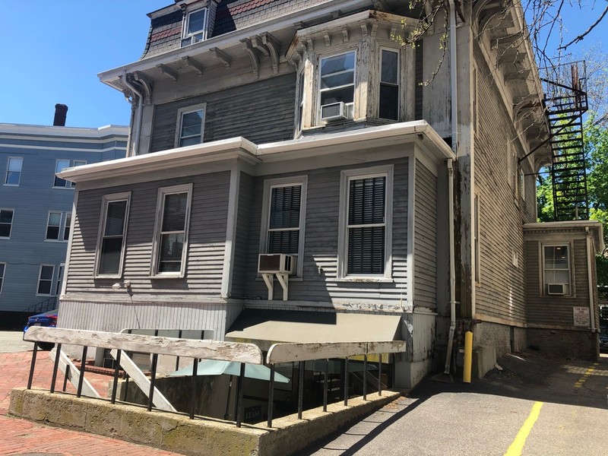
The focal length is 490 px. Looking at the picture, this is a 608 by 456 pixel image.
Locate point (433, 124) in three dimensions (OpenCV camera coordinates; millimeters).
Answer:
(3034, -2429, 11547)

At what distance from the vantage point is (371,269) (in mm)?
9789

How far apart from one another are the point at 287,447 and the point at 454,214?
725 centimetres

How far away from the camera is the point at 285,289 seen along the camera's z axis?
1041cm

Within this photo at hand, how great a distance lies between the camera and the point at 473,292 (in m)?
10.6

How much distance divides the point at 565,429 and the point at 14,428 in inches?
269

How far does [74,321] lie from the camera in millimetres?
12867

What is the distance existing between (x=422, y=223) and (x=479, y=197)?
9.17 feet

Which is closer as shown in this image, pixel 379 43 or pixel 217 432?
pixel 217 432

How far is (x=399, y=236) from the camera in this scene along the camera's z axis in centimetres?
950

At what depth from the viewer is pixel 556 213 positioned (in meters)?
22.2

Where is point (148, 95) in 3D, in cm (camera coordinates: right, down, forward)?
(-518, -442, 1645)

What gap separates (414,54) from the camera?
1209 centimetres

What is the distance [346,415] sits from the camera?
243 inches

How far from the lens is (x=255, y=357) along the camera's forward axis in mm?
4699

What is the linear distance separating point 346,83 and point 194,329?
686cm

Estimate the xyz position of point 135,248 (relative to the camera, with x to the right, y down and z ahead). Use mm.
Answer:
(-4181, 519, 12250)

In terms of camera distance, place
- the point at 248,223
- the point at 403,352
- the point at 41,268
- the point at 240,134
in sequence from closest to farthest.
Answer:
the point at 403,352 < the point at 248,223 < the point at 240,134 < the point at 41,268

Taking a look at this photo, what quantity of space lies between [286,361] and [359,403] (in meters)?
2.21

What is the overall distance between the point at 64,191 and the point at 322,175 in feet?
80.4

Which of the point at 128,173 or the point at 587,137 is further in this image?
the point at 587,137

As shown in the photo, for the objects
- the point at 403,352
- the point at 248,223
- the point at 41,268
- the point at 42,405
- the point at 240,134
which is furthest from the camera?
the point at 41,268
